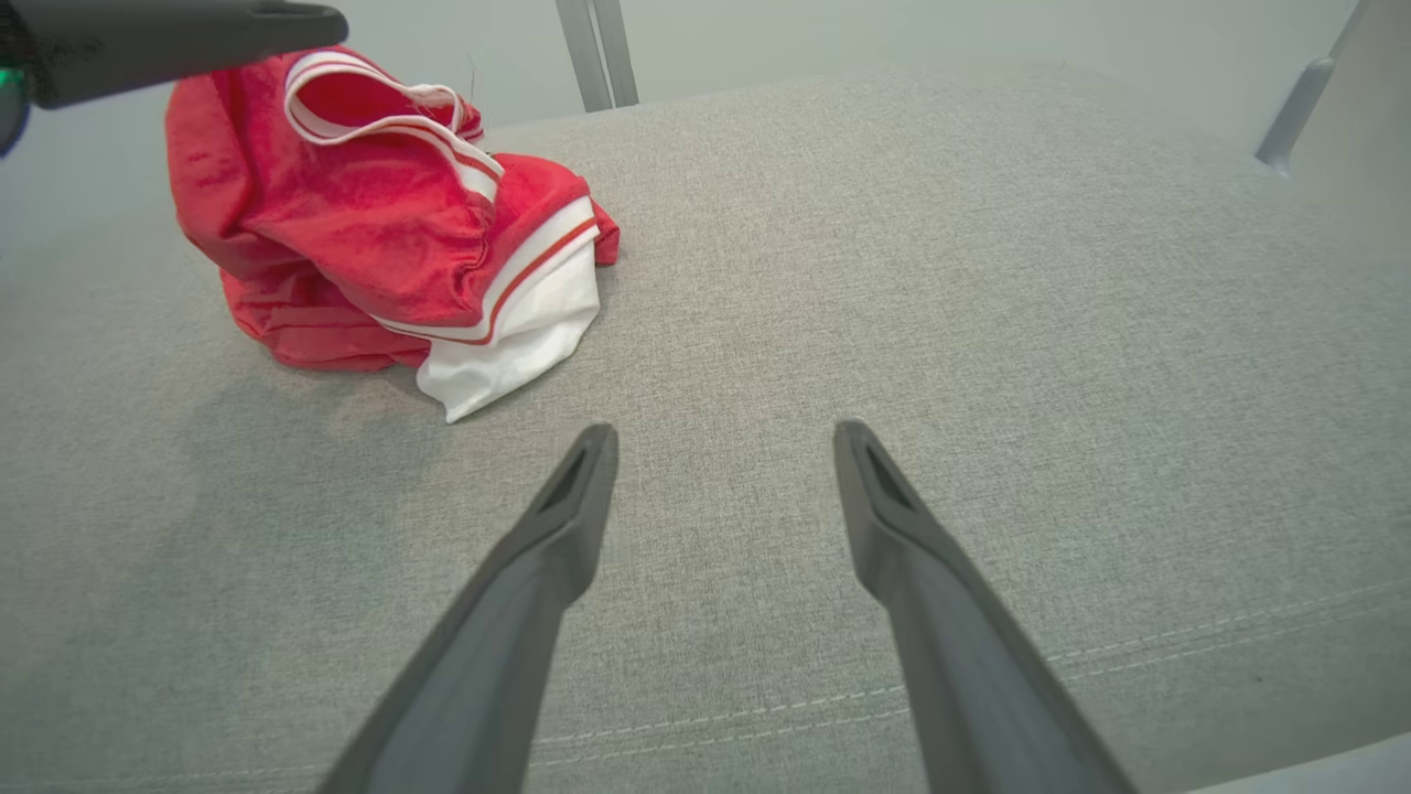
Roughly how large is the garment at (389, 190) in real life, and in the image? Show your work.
Actual size ≈ 13.8 cm
Edge pixels: (322, 369), (429, 85)
Size in the image = sqrt((429 - 322)^2 + (369 - 85)^2) = 303 px
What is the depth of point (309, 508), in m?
0.221
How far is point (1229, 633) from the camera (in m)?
0.178
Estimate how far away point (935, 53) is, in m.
0.715
